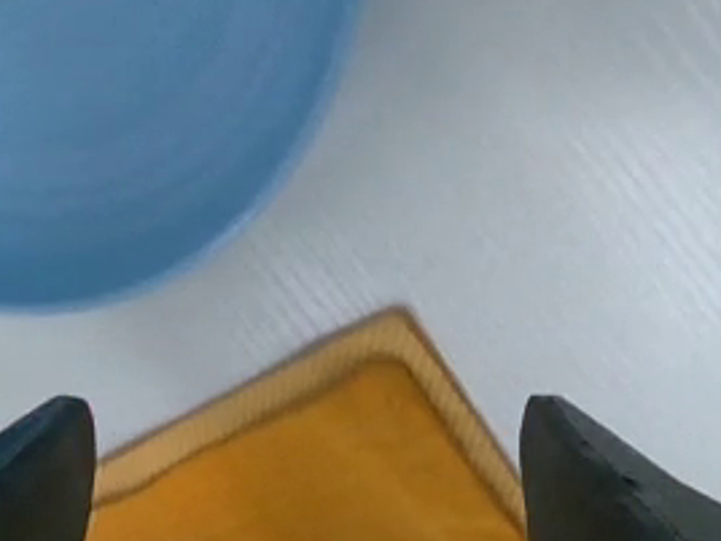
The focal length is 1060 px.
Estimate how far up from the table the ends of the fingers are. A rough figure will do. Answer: 9 centimeters
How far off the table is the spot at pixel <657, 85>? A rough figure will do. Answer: 0 centimeters
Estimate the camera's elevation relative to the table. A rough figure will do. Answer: 21 centimeters
